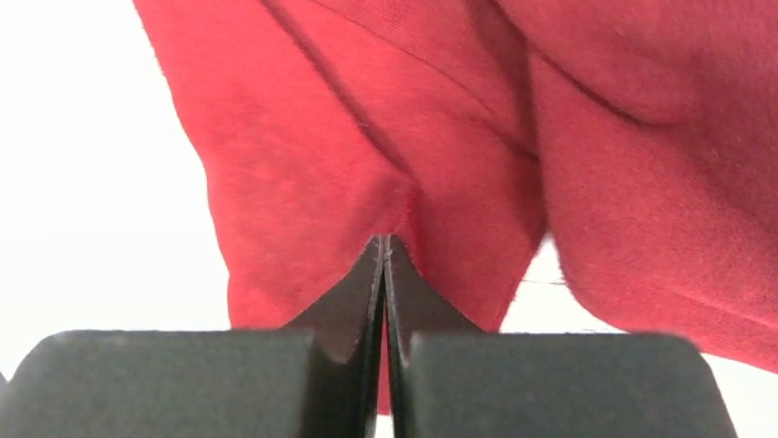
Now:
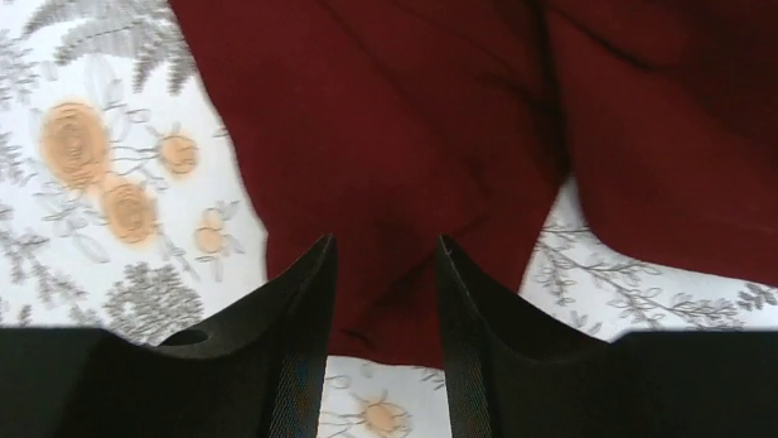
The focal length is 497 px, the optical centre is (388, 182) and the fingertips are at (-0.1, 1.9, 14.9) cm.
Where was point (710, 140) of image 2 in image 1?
[706, 213]
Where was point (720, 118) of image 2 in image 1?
[720, 189]
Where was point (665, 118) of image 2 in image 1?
[656, 182]
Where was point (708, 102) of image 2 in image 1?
[706, 170]
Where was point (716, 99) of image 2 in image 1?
[717, 167]
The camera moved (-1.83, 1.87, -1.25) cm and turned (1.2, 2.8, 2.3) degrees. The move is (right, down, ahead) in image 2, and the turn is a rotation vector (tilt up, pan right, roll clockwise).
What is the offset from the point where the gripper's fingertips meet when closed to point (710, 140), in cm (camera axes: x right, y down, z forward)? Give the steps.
Same point in image 1: (706, 213)
Lens distortion: small
Corrected for the turn = (706, 213) rotated by (-1.2, -2.8, -2.3) degrees = (674, 210)
Parallax in y = 210 − 140 = 70 px
Pixels from centre = 210 − 182 = 28 px
Depth = (focal length × move down − pixels from centre × move ahead) / parallax = (497 × 1.87 − 28 × (-1.25)) / 70 = (929.39 − (-35)) / 70 = 964.39 / 70 = 13.8 cm
Right of the camera ≈ 9.1 cm
Down from the camera ≈ -1.2 cm
From the fingertips = (right, down, depth) − fingertips = (9.1, -1.2, 13.8) − (-0.1, 1.9, 14.9) = (9.2, -3.1, -1.1) cm
Between the fingers? no
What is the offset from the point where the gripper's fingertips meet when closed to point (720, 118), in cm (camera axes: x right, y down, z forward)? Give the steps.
Same point in image 1: (720, 189)
Lens distortion: small
Corrected for the turn = (720, 189) rotated by (-1.2, -2.8, -2.3) degrees = (686, 187)
Parallax in y = 187 − 118 = 69 px
Pixels from centre = 187 − 182 = 5 px
Depth = (focal length × move down − pixels from centre × move ahead) / parallax = (497 × 1.87 − 5 × (-1.25)) / 69 = (929.39 − (-6.25)) / 69 = 935.64 / 69 = 13.6 cm
Right of the camera = (x − centre x) × depth / focal length = (720 − 388) × 13.6 / 497 = 9.1 cm
Down from the camera = (y − centre y) × depth / focal length = (118 − 182) × 13.6 / 497 = -1.8 cm
From the fingertips = (right, down, depth) − fingertips = (9.1, -1.8, 13.6) − (-0.1, 1.9, 14.9) = (9.2, -3.7, -1.3) cm
Between the fingers? no
